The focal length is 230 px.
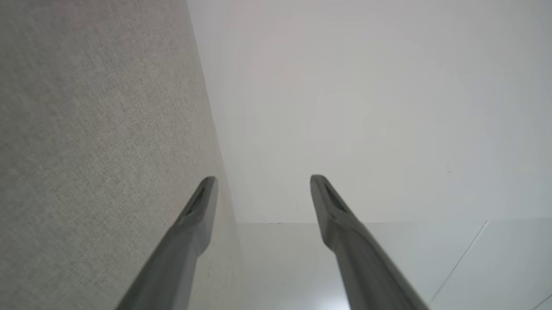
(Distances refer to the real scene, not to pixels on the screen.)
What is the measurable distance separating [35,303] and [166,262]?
117mm

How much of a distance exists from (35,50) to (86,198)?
0.090 m

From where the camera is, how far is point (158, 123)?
219 millimetres

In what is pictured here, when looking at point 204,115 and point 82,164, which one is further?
point 204,115

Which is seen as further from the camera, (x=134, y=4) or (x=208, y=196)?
(x=134, y=4)

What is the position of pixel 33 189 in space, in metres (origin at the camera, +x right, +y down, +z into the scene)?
(-0.126, 0.018, 0.110)

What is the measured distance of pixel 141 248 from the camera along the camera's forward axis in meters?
0.192

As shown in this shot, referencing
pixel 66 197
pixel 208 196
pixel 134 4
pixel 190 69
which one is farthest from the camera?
pixel 190 69

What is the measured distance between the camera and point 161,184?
8.76 inches

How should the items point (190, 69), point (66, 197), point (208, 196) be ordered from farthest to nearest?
1. point (190, 69)
2. point (66, 197)
3. point (208, 196)

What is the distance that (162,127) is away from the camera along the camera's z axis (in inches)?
8.97

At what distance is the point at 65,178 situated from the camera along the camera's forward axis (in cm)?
12.7

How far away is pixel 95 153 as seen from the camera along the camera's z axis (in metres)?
0.147

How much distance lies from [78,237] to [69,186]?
0.033 m

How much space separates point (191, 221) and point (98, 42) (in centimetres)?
15.5

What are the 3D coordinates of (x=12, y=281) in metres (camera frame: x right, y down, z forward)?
(-0.130, 0.063, 0.100)

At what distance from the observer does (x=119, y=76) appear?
0.170 metres

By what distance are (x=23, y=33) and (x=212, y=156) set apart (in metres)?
0.299

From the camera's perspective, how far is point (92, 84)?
0.473 ft

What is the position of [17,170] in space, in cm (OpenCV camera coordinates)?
(-12.7, 0.8, 10.2)

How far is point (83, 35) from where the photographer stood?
13.7cm

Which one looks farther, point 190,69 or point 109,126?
point 190,69
